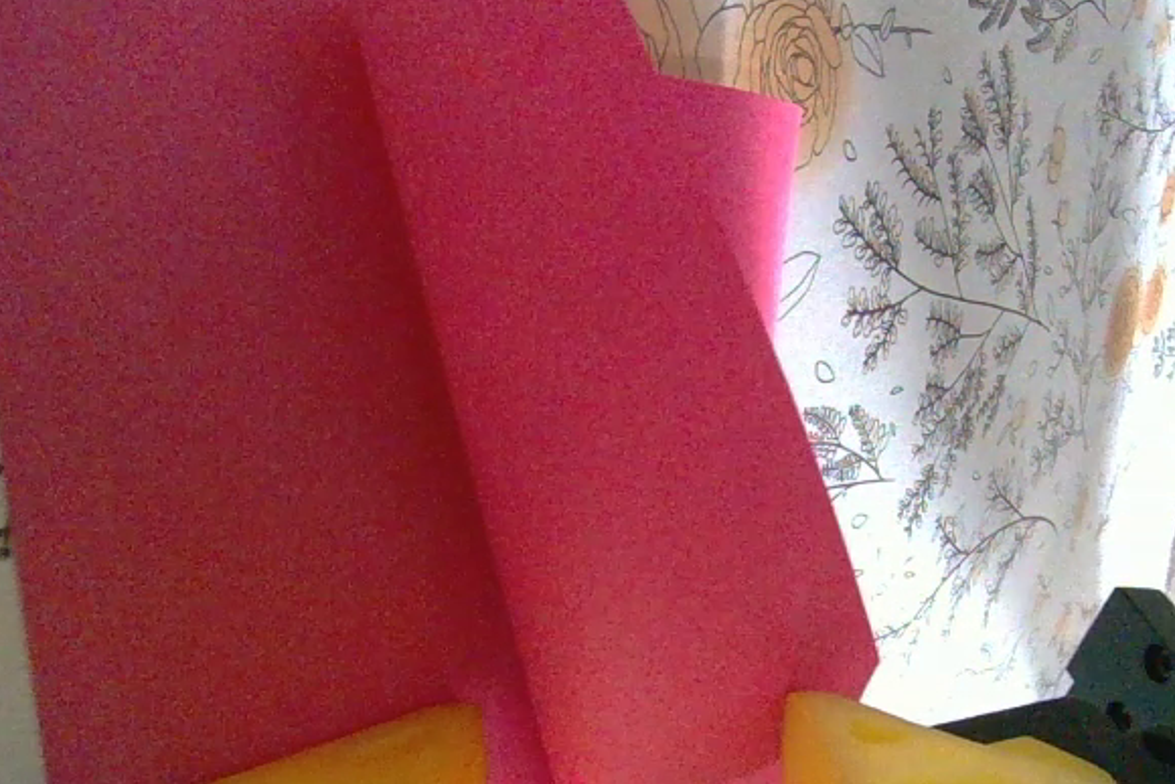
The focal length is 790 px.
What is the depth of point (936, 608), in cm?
20.1
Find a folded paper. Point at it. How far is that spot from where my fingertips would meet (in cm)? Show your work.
Where the fingertips would meet: pixel (633, 737), depth ≈ 9.4 cm
Folded paper: pixel (371, 406), depth ≈ 7.8 cm
Forward = object depth - fingertip depth = 7.8 - 9.4 = -1.6 cm
Right of the fingertips ≈ -2.6 cm
Down from the fingertips ≈ -3.9 cm
Straight-line distance = sqrt(forward^2 + right^2 + down^2) = sqrt((-1.6)^2 + (-2.6)^2 + (-3.9)^2) = 5.0 cm
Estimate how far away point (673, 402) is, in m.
0.086
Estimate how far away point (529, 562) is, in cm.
8.7
